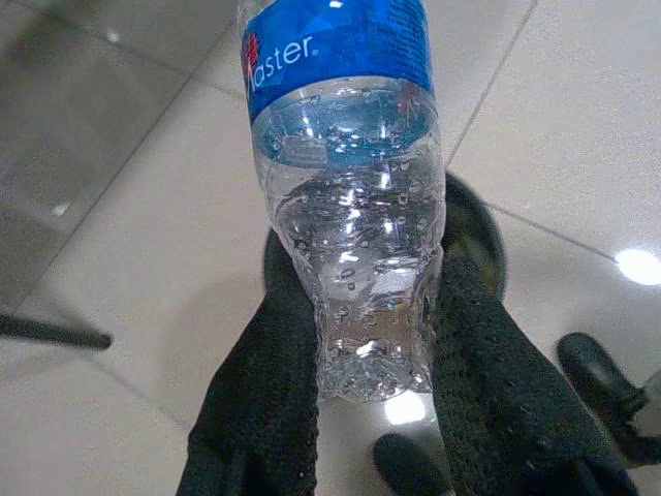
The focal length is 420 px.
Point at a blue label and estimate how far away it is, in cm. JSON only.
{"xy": [302, 43], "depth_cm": 8.9}
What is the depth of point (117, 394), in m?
0.68
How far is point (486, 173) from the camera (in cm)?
70.8
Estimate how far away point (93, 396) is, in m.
0.68
